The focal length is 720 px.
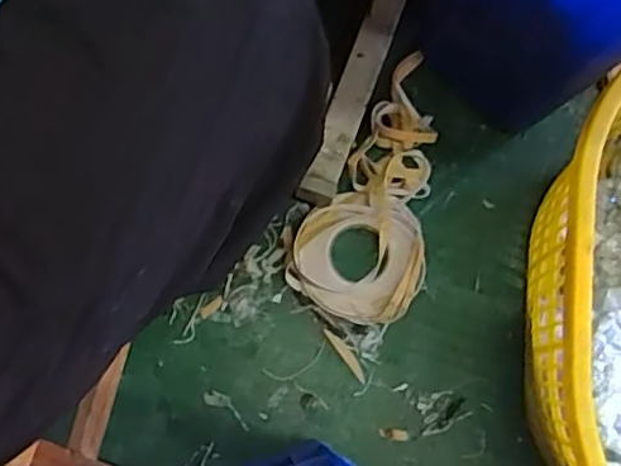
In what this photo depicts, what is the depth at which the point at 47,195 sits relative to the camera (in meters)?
0.361

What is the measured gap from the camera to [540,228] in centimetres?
88.3

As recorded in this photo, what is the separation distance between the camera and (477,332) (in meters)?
0.950

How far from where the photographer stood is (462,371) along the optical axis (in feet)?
3.103

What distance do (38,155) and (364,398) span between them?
0.644m

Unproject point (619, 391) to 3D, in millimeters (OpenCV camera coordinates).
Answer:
(329, 169, 776)

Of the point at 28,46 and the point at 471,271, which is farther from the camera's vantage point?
the point at 471,271

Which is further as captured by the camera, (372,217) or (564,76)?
(372,217)

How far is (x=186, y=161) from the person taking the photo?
0.396m

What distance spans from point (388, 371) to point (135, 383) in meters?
0.329

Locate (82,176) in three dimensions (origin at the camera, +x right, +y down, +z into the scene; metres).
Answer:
(-0.119, -0.029, 0.370)

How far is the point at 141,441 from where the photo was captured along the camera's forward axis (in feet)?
2.937

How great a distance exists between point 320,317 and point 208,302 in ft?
0.484

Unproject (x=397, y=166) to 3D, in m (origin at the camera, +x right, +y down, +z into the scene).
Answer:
(0.114, -0.087, 0.945)

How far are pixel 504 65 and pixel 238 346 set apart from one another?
0.499 m

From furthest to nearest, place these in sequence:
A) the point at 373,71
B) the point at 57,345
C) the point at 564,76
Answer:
the point at 373,71 → the point at 564,76 → the point at 57,345

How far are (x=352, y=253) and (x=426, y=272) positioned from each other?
0.100m

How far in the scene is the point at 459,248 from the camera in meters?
0.961

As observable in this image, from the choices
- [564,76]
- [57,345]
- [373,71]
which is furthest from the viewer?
[373,71]

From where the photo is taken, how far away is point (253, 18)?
44.3cm

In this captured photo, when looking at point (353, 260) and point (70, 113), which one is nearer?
point (70, 113)

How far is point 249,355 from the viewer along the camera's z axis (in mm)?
923

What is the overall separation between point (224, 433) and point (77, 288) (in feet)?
1.881
